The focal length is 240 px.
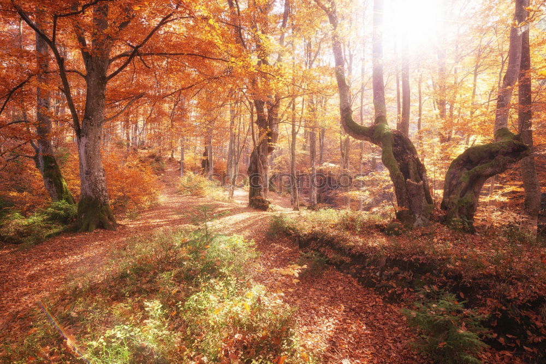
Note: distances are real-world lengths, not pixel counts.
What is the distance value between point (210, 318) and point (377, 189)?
12154mm

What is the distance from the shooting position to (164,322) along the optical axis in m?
3.68

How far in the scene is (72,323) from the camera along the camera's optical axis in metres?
3.50

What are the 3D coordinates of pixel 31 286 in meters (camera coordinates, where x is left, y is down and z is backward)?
(4.98, 2.16, -4.89)

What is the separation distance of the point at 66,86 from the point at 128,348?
8.17 meters

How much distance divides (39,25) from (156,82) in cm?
354

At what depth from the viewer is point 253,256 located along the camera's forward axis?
19.9 feet

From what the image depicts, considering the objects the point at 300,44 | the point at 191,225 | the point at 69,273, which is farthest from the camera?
the point at 300,44

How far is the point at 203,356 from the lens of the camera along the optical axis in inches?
119

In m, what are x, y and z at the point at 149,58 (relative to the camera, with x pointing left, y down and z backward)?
(4.77, -4.80, -9.20)

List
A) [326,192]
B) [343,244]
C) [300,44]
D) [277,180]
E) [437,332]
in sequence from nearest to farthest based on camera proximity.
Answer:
[437,332], [343,244], [300,44], [326,192], [277,180]

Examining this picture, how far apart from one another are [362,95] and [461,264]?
558 inches

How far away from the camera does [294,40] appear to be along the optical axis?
14.9 meters

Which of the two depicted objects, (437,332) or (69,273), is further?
(69,273)

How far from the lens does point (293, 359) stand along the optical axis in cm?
321

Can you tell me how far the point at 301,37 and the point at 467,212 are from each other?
12247 millimetres

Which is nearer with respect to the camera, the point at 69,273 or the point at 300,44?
the point at 69,273

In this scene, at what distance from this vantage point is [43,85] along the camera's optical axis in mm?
7512

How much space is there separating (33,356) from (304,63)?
17.3 meters

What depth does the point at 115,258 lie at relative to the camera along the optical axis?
580 centimetres

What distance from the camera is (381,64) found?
29.5ft

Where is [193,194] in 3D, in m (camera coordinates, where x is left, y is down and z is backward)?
(6.18, 0.95, -18.33)
